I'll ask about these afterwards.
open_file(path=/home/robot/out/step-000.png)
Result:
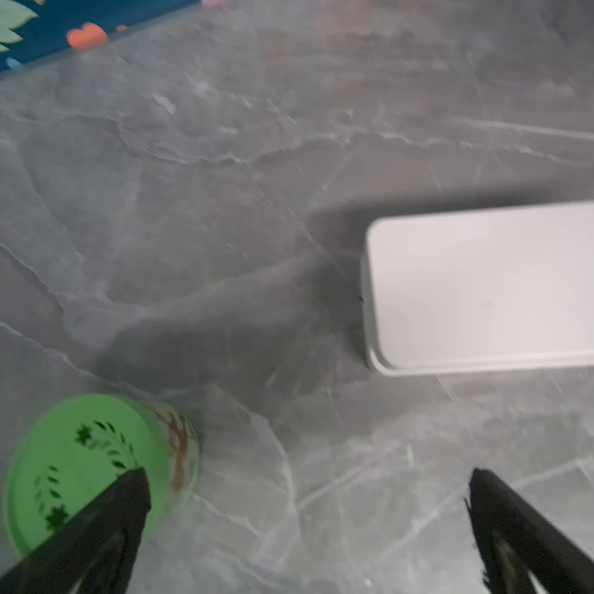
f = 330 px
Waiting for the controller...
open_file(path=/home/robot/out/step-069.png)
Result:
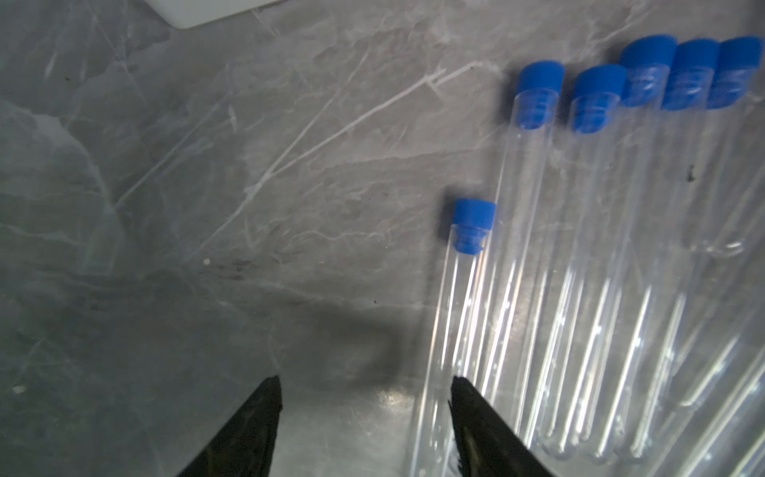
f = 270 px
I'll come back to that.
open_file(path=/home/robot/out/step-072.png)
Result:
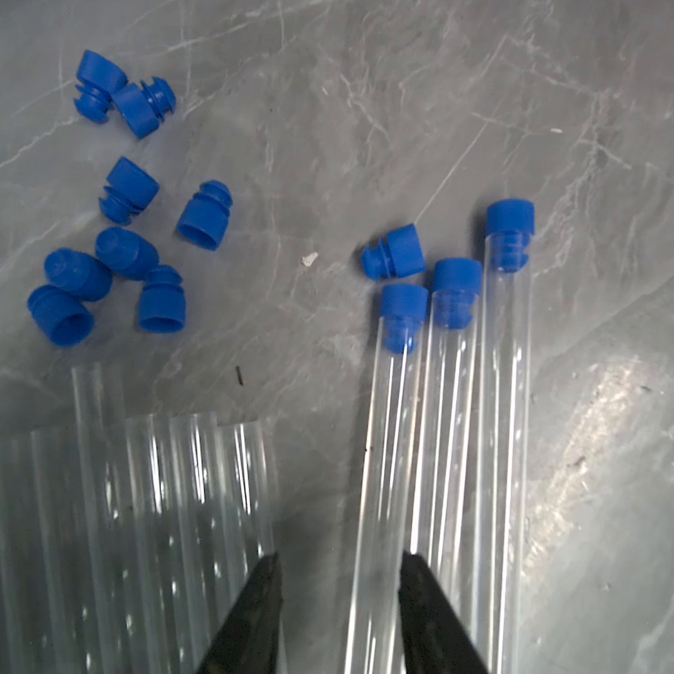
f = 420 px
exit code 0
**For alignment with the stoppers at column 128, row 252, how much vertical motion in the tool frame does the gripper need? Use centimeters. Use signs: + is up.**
5

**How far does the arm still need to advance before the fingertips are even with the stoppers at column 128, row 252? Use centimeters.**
8

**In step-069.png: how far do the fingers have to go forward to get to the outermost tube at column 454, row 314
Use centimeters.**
3

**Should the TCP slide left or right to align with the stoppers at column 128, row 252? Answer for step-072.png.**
left

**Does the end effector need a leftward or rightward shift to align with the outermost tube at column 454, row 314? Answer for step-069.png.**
right

